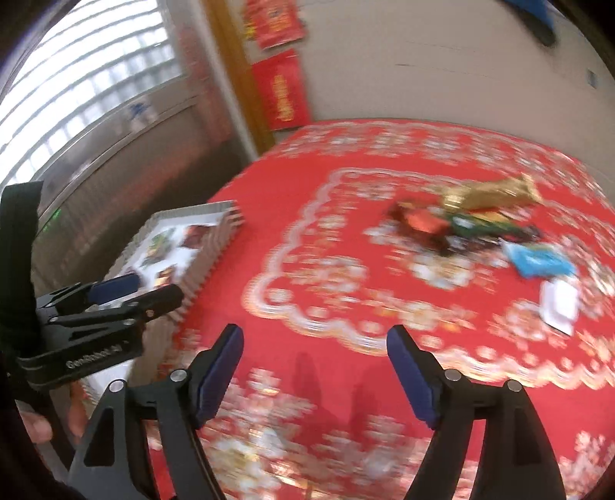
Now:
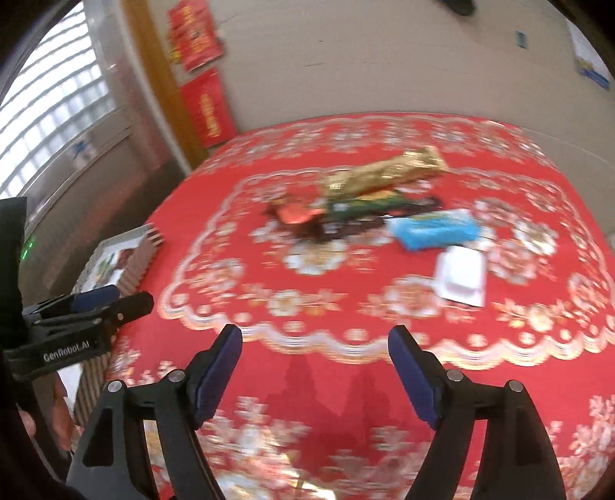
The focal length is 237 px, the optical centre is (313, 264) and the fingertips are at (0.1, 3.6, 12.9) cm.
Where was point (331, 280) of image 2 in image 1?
[461, 296]
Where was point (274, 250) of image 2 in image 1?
[397, 255]
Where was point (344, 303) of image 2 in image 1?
[475, 321]
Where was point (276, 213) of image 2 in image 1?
[403, 216]
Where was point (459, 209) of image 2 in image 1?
[551, 242]
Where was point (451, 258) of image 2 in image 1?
[555, 290]
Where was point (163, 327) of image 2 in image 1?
[254, 327]
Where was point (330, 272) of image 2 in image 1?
[460, 288]
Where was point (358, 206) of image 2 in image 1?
[481, 225]
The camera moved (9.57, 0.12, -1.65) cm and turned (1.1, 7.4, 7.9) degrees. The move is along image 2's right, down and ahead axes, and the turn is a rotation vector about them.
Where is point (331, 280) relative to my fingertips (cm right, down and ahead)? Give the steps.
Match in image 1: (461, 296)
Lens distortion: too large to triangulate
Depth by eye ≈ 21.3 cm
Right of the camera = (x - centre x) · depth / focal length = (331 - 313) · 21.3 / 237 = 1.6 cm
Down from the camera = (y - centre y) · depth / focal length = (280 - 264) · 21.3 / 237 = 1.4 cm
From the fingertips = (right, down, depth) - fingertips = (1.6, 1.4, 21.3) - (0.1, 3.6, 12.9) = (1.5, -2.2, 8.4) cm
Would closing now pinch that exact spot? no
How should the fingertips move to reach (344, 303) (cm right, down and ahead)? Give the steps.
Match in image 1: (475, 321)
Lens distortion: too large to triangulate
Depth by eye ≈ 19.4 cm
Right of the camera = (x - centre x) · depth / focal length = (344 - 313) · 19.4 / 237 = 2.5 cm
Down from the camera = (y - centre y) · depth / focal length = (303 - 264) · 19.4 / 237 = 3.2 cm
From the fingertips = (right, down, depth) - fingertips = (2.5, 3.2, 19.4) - (0.1, 3.6, 12.9) = (2.4, -0.4, 6.5) cm
Would closing now pinch that exact spot? no
